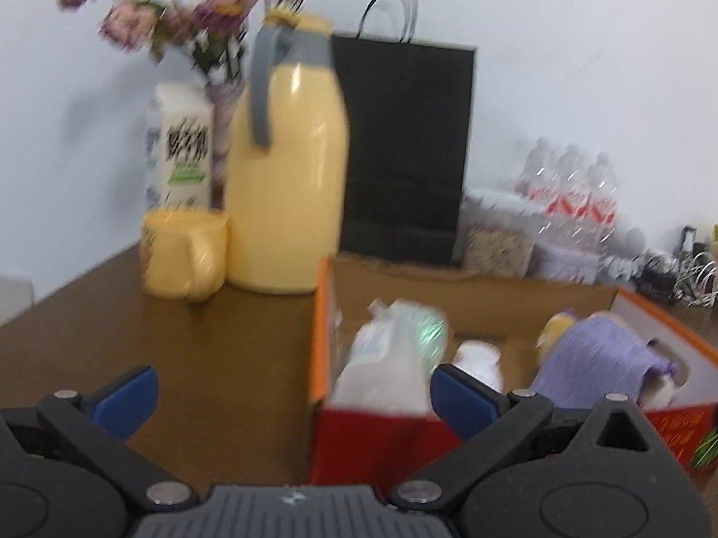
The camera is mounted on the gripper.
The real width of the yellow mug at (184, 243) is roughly 3.7 inches.
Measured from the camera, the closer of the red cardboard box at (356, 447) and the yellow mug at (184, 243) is the red cardboard box.
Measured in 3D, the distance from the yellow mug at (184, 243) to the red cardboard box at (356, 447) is 11.6 inches.
